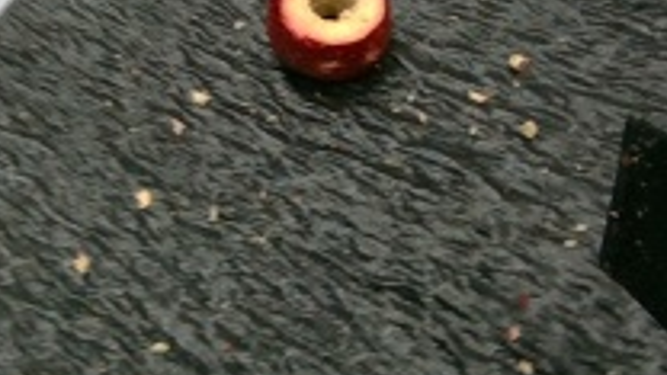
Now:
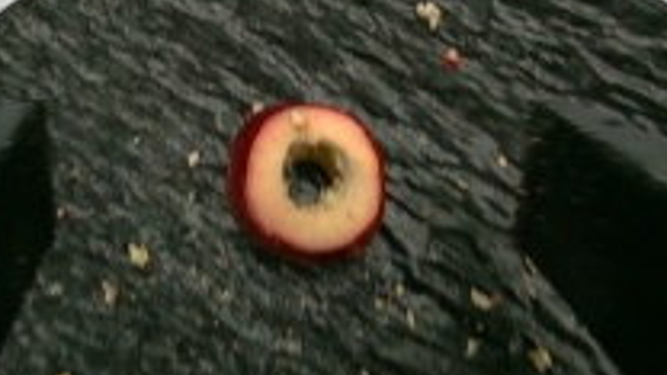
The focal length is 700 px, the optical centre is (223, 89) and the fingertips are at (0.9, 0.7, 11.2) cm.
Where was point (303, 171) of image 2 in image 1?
[324, 2]
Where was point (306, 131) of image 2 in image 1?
out of view
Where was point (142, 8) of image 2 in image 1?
out of view
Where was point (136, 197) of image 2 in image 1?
[193, 57]
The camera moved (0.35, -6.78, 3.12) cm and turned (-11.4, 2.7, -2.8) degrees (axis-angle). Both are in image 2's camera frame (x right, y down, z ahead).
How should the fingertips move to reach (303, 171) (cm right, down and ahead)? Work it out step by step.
In image 1: (324, 2)
Lens distortion: small
With the camera's turn undone = (324, 2) rotated by (11.4, -2.7, 2.8) degrees = (302, -139)
Parallax in y = -139 - 171 = -310 px
Pixels from centre = -139 - 89 = -228 px
Depth = (focal length * move down - pixels from centre * move ahead) / parallax = (700 * (-6.78) - (-228) * 3.12) / (-310) = (-4746 - (-711.36)) / (-310) = -4034.64 / (-310) = 13.0 cm
Right of the camera = (x - centre x) * depth / focal length = (303 - 223) * 13.0 / 700 = 1.5 cm
Down from the camera = (y - centre y) * depth / focal length = (171 - 89) * 13.0 / 700 = 1.5 cm
Offset = (right, down, depth) - fingertips = (1.5, 1.5, 13.0) - (0.9, 0.7, 11.2) = (0.6, 0.8, 1.8) cm
Between the fingers? maybe
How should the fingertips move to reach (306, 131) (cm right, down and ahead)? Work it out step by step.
In image 1: out of view, so can't triangulate
Depth by eye: about 12.6 cm
Right of the camera = (x - centre x) * depth / focal length = (306 - 223) * 12.6 / 700 = 1.5 cm
Down from the camera = (y - centre y) * depth / focal length = (131 - 89) * 12.6 / 700 = 0.8 cm
Offset = (right, down, depth) - fingertips = (1.5, 0.8, 12.6) - (0.9, 0.7, 11.2) = (0.6, 0.1, 1.4) cm
Between the fingers? maybe
